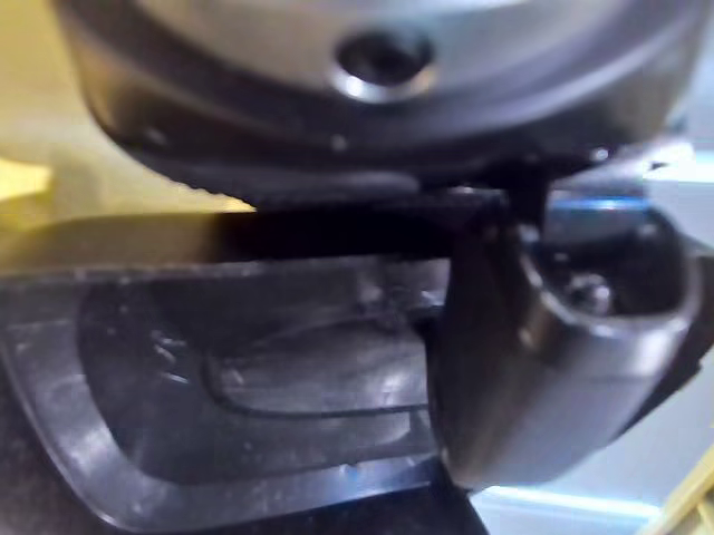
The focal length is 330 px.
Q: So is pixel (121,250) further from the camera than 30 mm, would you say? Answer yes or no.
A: Yes
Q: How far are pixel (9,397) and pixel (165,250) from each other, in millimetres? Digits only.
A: 65
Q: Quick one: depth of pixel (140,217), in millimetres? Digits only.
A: 82
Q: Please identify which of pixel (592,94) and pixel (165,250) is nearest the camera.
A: pixel (592,94)
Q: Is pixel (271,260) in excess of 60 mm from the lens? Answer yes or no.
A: Yes
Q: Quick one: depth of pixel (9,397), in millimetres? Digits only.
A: 86
